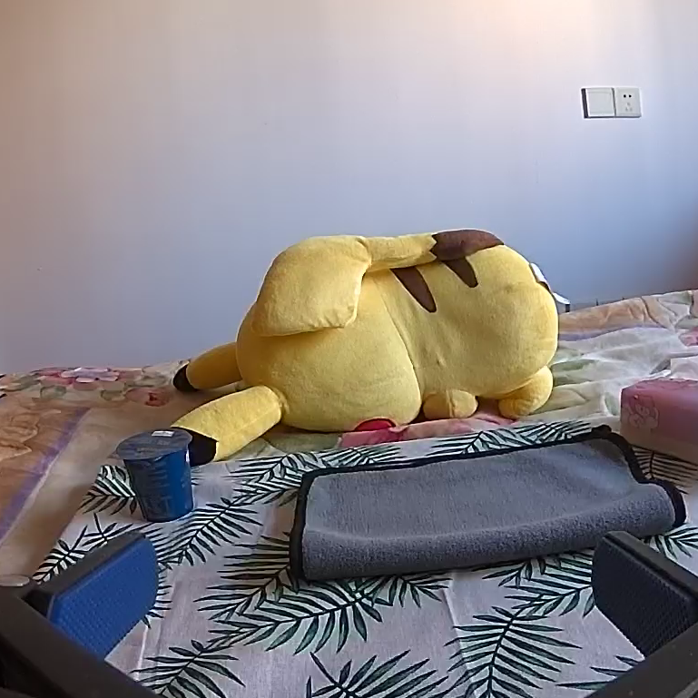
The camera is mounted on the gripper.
- Going by the photo, to move the yellow plush toy to where the blue cup is, would you go right or left?
= left
- Someone wants to drag the grey towel @ (542, 500) to the blue cup. Do they drag it right or left in the picture?
= left
- To drag the grey towel @ (542, 500) across to the yellow plush toy, does it go up or down in the image?
= up
- If someone slid the yellow plush toy over to the blue cup, would it travel up or down in the frame?
= down
